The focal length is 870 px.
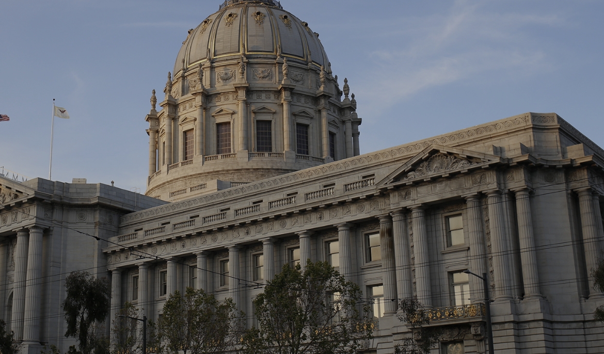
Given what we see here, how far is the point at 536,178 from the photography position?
51981 mm

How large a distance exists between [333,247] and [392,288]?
6.73m

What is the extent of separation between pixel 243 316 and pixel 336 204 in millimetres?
9645

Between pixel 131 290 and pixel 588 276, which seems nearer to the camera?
pixel 588 276

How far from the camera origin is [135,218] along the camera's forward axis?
71.0m

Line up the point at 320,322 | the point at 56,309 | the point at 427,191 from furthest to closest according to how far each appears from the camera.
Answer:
the point at 56,309
the point at 427,191
the point at 320,322

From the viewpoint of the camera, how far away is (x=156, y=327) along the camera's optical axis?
51257mm

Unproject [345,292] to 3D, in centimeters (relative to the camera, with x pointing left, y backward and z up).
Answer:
(-224, -4517, -595)

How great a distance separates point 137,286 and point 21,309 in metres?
9.15

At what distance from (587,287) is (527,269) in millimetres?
3639

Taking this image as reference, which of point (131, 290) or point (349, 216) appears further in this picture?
point (131, 290)

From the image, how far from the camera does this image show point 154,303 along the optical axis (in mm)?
67471

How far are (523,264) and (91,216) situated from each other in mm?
36129

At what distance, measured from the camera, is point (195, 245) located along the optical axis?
6581cm

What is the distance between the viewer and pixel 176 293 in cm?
5041

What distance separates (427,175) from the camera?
53.3m

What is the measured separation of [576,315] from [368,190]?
14.8 metres

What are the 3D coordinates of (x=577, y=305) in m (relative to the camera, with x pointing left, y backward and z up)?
(-15.30, -49.44, -7.13)

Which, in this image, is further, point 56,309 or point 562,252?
point 56,309

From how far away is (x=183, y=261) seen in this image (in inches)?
2651

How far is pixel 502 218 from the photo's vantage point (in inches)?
1998

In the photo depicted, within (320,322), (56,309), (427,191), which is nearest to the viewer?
(320,322)

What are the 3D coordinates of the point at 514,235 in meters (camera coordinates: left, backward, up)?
(-12.21, -50.89, -3.34)
